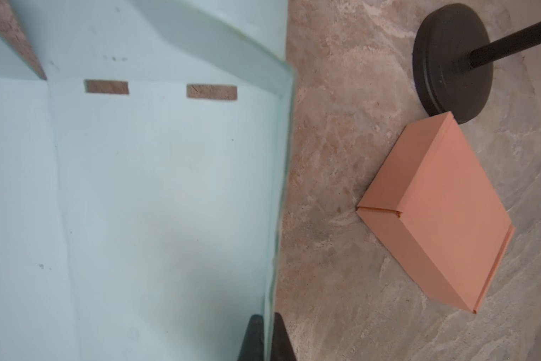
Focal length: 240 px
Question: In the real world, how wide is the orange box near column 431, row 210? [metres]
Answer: 0.157

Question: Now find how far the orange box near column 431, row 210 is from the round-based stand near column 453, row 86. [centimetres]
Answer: 13.6

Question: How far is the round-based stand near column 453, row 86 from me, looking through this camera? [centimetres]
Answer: 24.4

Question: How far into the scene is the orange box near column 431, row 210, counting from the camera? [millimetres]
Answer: 198

